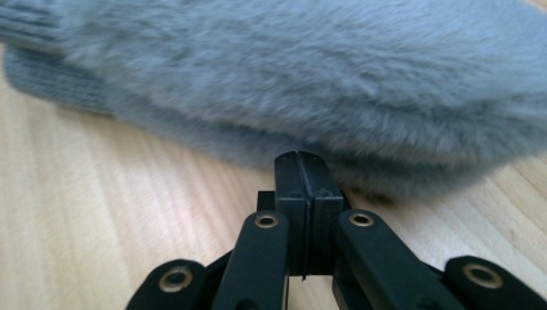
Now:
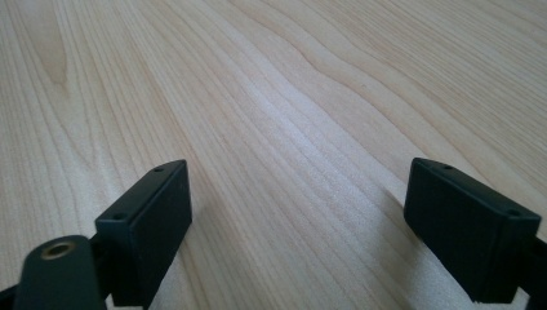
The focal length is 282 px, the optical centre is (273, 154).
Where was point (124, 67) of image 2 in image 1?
hidden
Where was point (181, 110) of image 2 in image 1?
hidden
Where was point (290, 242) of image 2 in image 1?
hidden
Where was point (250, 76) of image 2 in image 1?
hidden
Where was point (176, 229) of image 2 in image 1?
on the gripper
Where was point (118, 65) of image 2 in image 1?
hidden
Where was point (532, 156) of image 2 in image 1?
out of view
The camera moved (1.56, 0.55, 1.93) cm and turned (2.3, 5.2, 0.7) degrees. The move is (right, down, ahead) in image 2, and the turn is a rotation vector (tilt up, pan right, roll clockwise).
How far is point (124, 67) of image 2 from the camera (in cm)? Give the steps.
Match in image 1: hidden, so can't triangulate
Estimated depth ≈ 13.8 cm
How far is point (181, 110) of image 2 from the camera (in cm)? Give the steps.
Match in image 1: hidden, so can't triangulate
Estimated depth ≈ 12.6 cm
